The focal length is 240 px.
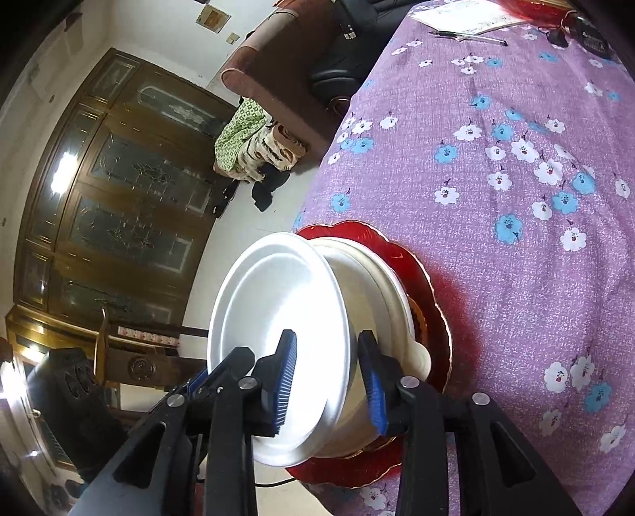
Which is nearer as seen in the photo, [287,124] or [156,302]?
[287,124]

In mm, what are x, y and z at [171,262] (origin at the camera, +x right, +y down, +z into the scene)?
(-1819, -125, 2511)

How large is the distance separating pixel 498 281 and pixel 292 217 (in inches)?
61.08

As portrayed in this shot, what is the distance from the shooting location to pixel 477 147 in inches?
6.24

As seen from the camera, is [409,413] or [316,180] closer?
[409,413]

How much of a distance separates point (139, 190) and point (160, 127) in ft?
2.537

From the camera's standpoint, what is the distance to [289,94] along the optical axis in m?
0.961

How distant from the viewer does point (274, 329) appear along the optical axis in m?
0.168

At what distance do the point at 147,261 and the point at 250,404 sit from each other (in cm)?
301.9

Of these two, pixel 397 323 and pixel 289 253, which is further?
pixel 289 253

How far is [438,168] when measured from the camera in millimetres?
181

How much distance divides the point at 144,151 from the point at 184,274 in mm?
1578

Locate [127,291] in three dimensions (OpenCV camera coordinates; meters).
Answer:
(-2.305, 0.216, 2.195)

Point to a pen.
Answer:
[468, 36]

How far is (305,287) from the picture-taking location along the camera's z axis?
151 mm

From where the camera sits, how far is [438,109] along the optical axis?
0.191m

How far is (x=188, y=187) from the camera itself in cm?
244.9

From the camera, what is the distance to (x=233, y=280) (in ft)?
0.532

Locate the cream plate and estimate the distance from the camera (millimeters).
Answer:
(385, 286), 124 millimeters
